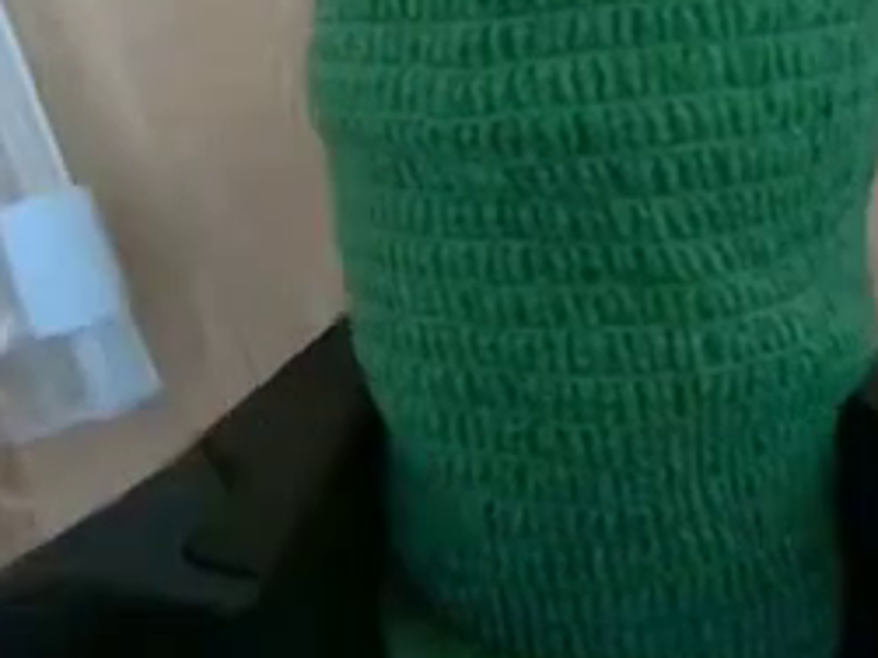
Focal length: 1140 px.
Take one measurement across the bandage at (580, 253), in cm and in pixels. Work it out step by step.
Actual span ≈ 3.9 cm
Opposite edges: (341, 253), (869, 253)
Span in pixels = 869 - 341 = 528 px
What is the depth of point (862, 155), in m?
0.082
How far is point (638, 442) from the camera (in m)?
0.076
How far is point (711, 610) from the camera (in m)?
0.078
